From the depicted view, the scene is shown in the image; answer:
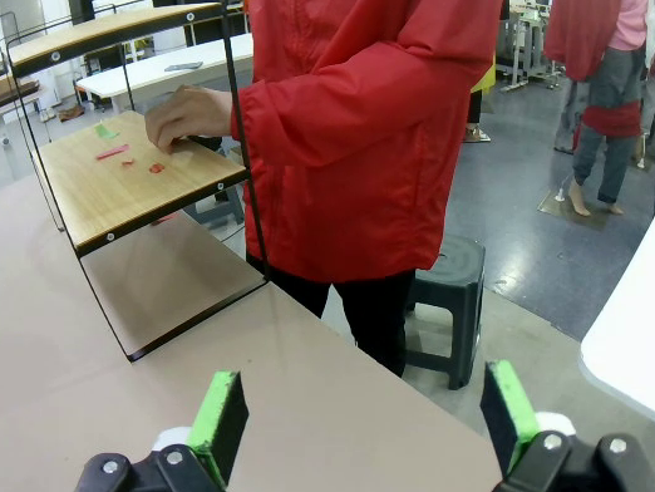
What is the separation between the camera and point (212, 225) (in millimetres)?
2353

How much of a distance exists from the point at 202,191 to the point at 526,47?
479.2cm

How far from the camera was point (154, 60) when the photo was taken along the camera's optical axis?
79.95 inches

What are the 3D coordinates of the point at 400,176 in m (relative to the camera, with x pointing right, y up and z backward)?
(0.092, 0.088, -0.560)

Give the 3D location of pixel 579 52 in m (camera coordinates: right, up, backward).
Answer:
(1.183, 0.926, -1.773)

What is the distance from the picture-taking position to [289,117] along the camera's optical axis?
0.453 meters

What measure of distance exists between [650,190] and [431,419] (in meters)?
2.856

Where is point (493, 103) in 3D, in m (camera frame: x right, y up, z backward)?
(1.490, 1.289, -3.748)

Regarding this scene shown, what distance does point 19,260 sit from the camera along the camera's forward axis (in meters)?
0.668

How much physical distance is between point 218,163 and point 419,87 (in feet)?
0.787

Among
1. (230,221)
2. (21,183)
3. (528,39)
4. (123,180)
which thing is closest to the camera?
(123,180)

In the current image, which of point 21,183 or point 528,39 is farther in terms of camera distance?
point 528,39

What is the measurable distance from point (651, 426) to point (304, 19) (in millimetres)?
1508

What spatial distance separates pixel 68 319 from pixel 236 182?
311 mm

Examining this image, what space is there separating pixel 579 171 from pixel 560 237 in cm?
39.0

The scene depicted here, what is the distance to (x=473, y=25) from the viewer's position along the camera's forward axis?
0.423m

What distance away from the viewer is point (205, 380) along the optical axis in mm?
455

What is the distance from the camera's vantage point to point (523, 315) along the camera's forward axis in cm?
162.0

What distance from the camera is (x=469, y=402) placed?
134.5 cm

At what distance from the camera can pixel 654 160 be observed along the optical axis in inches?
107.21

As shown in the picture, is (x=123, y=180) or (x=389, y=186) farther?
(x=389, y=186)

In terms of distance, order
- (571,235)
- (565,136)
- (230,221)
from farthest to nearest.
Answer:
(565,136), (230,221), (571,235)
